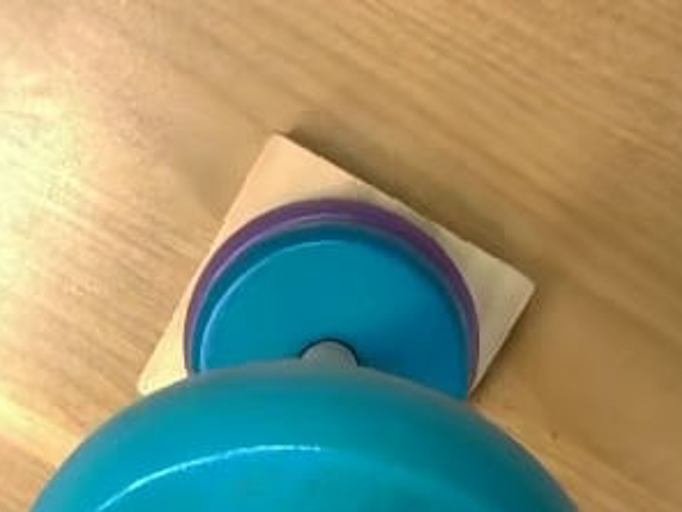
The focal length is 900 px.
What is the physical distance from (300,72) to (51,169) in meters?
0.078

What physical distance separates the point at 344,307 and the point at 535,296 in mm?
82

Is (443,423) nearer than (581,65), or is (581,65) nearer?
(443,423)

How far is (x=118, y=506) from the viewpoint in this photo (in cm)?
7.4

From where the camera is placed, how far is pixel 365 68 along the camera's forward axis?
259 millimetres

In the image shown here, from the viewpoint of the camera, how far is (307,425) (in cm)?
7.6

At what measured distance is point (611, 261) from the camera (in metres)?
0.266

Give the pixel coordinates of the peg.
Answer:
[326,354]

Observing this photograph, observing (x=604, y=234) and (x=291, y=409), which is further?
(x=604, y=234)

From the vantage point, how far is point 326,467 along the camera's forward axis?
2.91 inches

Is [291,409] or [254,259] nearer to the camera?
[291,409]

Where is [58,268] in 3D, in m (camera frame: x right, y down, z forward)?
(-0.085, 0.004, 0.266)

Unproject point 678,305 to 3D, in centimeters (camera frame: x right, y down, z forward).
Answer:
(10.0, 1.5, 26.8)

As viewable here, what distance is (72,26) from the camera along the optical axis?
25.7cm

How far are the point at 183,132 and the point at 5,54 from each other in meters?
0.055

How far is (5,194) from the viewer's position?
263 millimetres

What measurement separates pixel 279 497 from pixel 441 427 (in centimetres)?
1.6

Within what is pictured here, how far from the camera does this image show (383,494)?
74 millimetres
